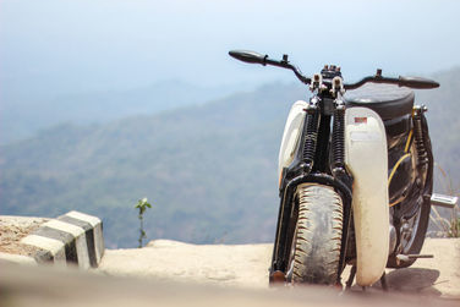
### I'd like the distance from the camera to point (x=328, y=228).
262 centimetres

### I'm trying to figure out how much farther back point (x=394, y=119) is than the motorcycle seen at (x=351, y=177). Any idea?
58 centimetres

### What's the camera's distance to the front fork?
275 centimetres

